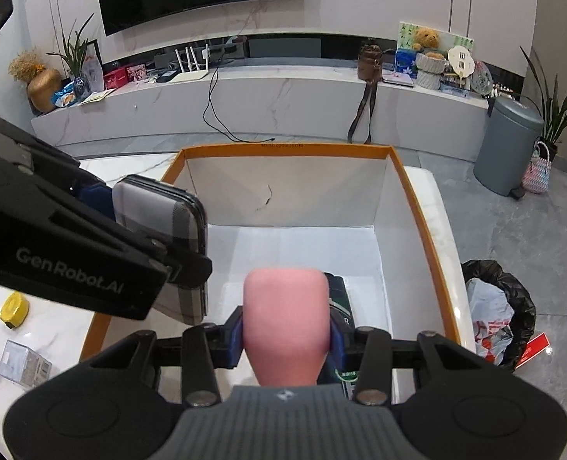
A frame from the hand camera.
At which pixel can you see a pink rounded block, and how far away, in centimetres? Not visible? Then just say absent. (x=286, y=326), 11.1 cm
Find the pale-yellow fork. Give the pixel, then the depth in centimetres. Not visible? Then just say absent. absent
